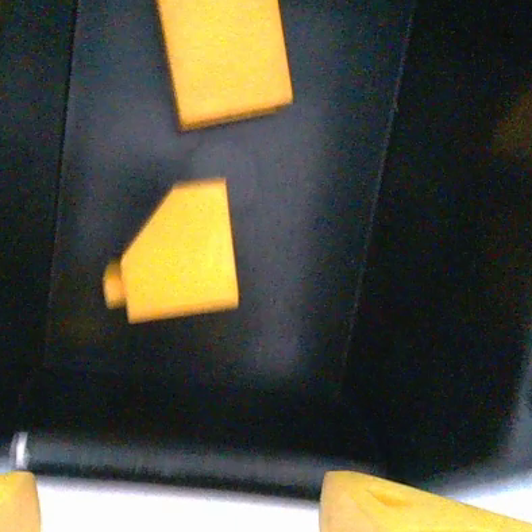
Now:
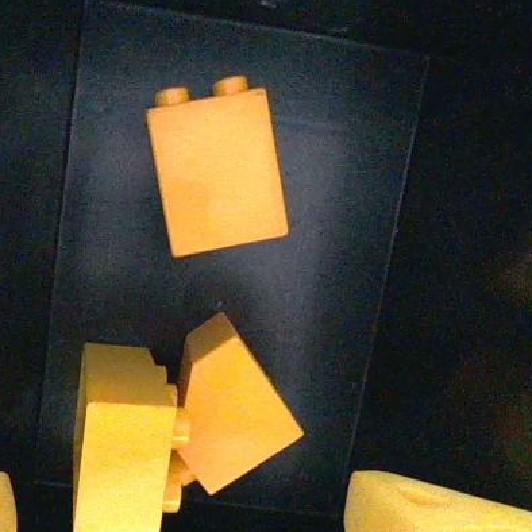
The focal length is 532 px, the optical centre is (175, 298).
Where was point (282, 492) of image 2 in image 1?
[288, 371]
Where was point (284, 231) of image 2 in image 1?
[287, 98]
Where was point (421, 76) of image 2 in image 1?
out of view
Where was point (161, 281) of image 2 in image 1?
[167, 160]
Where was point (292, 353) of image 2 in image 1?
[295, 231]
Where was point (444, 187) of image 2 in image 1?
[444, 47]
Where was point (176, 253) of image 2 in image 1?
[183, 121]
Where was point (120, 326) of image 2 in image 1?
[128, 206]
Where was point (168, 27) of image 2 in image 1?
out of view
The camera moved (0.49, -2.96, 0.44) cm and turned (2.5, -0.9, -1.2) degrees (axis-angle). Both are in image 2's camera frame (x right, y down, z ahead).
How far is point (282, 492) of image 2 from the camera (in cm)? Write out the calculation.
Same point in image 1: (288, 371)
Lens distortion: small
Corrected for the turn = (288, 371) rotated by (-2.5, 0.9, 1.2) degrees = (296, 398)
Parallax in y = 398 - 492 = -94 px
Pixels from centre = 398 - 298 = 100 px
Depth = (focal length * move down - pixels from centre * move ahead) / parallax = (532 * (-2.96) - 100 * 0.44) / (-94) = (-1574.72 - 44) / (-94) = -1618.72 / (-94) = 17.2 cm
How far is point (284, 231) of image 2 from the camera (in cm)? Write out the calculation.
Same point in image 1: (287, 98)
Lens distortion: small
Corrected for the turn = (287, 98) rotated by (-2.5, 0.9, 1.2) degrees = (298, 126)
Parallax in y = 126 - 231 = -105 px
Pixels from centre = 126 - 298 = -172 px
Depth = (focal length * move down - pixels from centre * move ahead) / parallax = (532 * (-2.96) - (-172) * 0.44) / (-105) = (-1574.72 - (-75.68)) / (-105) = -1499.04 / (-105) = 14.3 cm
